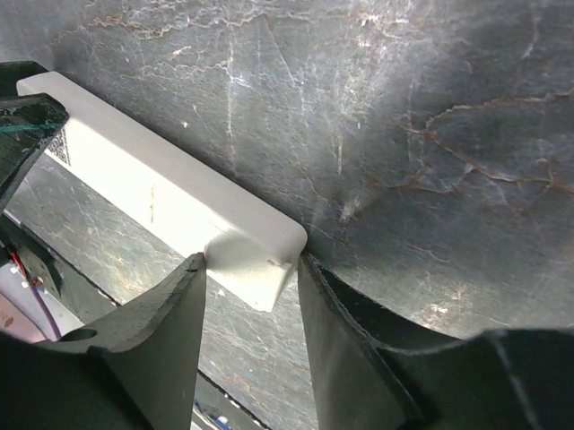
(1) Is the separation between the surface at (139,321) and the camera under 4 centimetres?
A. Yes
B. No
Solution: B
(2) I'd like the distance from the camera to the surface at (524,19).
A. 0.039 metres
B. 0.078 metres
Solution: B
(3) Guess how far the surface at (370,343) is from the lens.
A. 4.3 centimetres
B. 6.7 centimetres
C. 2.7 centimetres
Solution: B
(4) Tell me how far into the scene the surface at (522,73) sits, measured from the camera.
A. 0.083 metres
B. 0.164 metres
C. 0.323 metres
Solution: A
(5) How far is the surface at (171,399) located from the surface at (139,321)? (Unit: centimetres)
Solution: 2.2 centimetres
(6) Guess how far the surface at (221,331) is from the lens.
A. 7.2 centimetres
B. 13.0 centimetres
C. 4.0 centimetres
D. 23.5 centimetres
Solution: D
